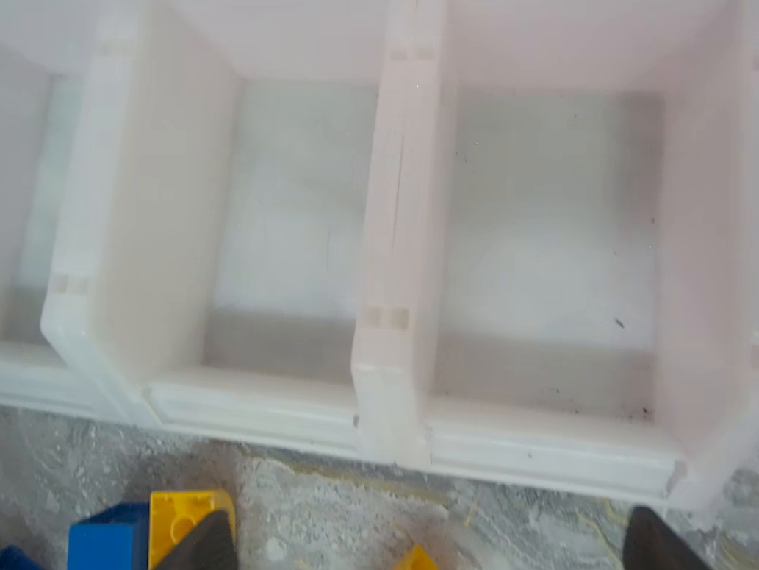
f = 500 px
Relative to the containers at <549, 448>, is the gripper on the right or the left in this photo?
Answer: left
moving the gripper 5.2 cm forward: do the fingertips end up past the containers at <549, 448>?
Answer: no
